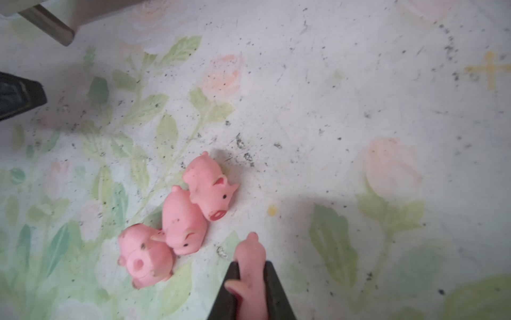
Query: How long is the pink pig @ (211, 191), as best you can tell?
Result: I'd say 4.2 centimeters.
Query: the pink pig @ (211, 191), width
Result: 3.0 centimeters wide.
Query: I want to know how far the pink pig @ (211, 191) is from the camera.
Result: 12.4 centimeters or so.
